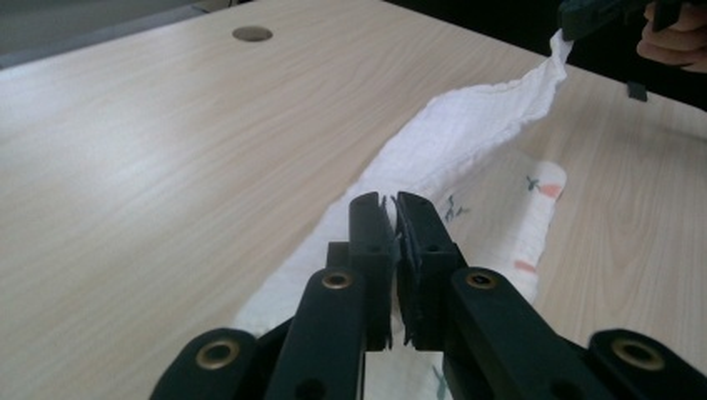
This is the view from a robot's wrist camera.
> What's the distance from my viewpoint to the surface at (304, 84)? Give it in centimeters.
around 37.9 centimeters
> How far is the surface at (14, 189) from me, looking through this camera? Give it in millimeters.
around 244 millimeters
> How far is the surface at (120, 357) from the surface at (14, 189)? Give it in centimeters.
around 15.7 centimeters
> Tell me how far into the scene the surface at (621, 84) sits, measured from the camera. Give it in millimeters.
around 467 millimeters
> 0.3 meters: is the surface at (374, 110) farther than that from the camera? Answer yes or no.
yes
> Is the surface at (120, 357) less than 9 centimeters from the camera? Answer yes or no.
no
